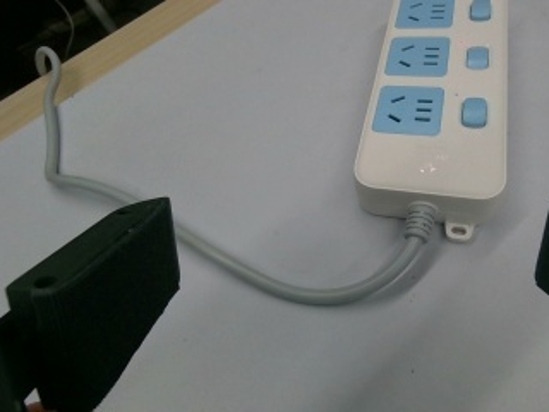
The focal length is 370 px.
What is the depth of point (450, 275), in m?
0.178
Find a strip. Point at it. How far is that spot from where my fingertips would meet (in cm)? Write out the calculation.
Where the fingertips would meet: pixel (362, 212), depth ≈ 11.2 cm
Strip: pixel (433, 110), depth ≈ 19.4 cm
Forward = object depth − fingertip depth = 19.4 − 11.2 = 8.2 cm
Right of the fingertips ≈ 4.4 cm
Down from the fingertips ≈ -5.2 cm
Total distance = √(forward² + right² + down²) = √(8.2² + 4.4² + (-5.2)²) = 10.7 cm
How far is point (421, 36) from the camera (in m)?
0.224
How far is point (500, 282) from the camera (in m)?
0.173
